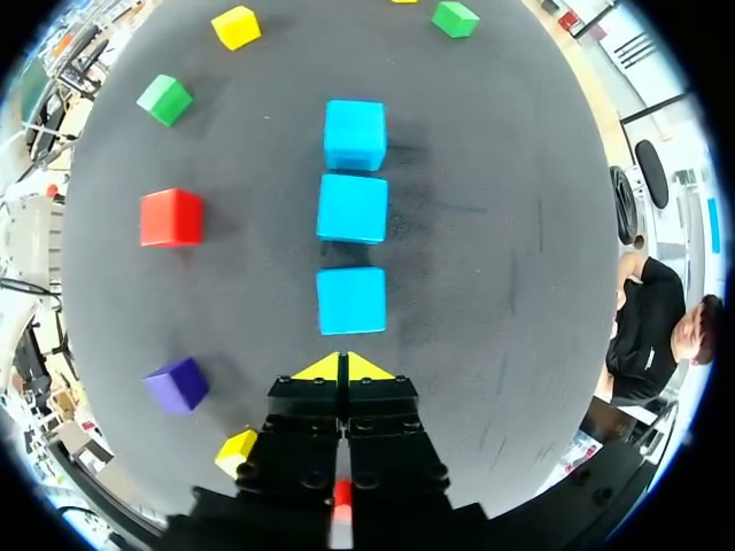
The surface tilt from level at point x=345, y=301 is 1°.
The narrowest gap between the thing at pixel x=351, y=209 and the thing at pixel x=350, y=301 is 0.4 in.
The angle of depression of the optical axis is 83°.
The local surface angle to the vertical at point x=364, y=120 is 88°.
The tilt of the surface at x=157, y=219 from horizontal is 1°.
